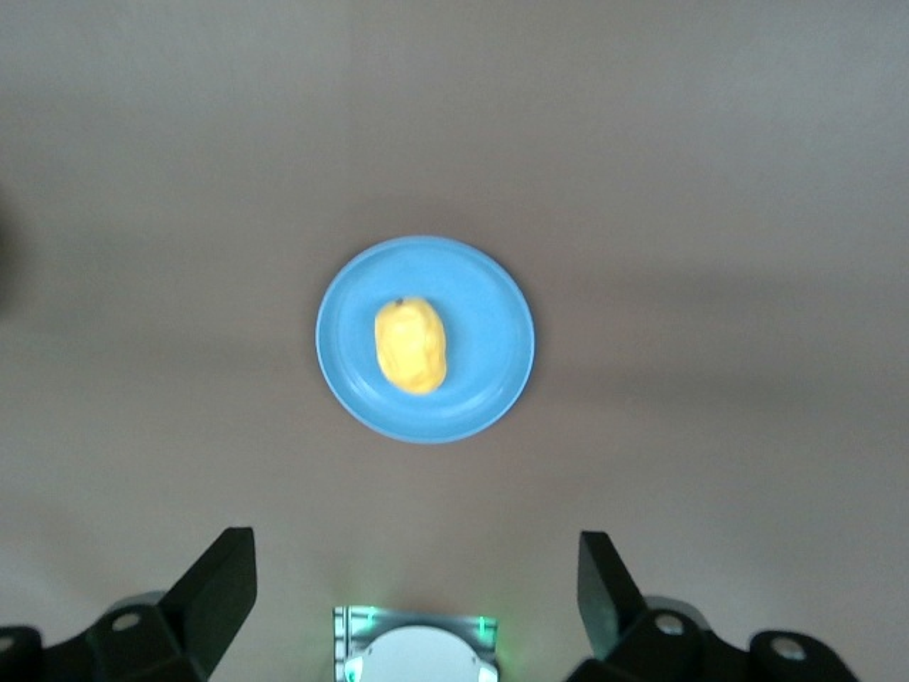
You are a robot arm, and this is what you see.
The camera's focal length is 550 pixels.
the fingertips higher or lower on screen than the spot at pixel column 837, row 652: Higher.
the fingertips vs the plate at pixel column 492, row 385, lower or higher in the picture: Lower.
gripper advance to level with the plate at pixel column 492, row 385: 36.0 cm.
